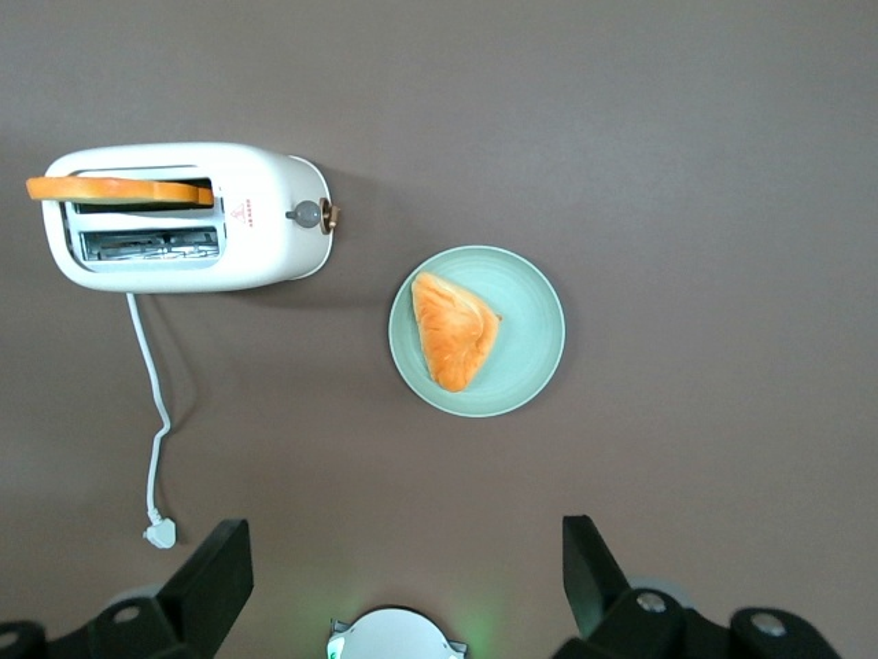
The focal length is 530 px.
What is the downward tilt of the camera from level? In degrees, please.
78 deg.

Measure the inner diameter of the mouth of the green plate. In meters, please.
0.184 metres.

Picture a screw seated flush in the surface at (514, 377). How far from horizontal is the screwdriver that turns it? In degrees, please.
82 deg.

